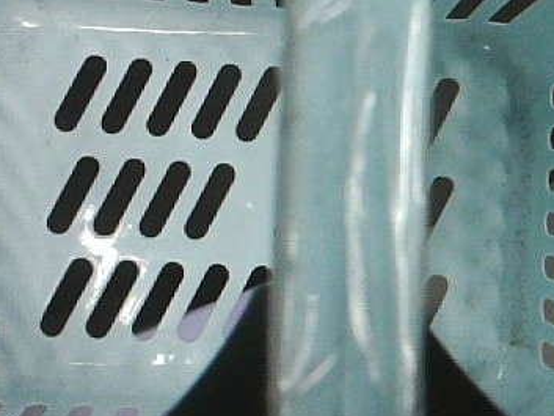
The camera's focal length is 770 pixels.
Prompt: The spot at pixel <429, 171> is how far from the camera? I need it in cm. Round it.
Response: 31 centimetres

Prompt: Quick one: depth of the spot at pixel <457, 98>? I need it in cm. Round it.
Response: 30 centimetres

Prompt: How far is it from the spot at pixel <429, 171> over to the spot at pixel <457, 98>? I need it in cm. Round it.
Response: 3 centimetres

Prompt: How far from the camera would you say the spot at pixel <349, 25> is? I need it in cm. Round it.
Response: 8 centimetres

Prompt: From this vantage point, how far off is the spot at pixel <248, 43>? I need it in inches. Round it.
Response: 12 inches

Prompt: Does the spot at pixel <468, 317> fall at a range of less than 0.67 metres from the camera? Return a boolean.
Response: true

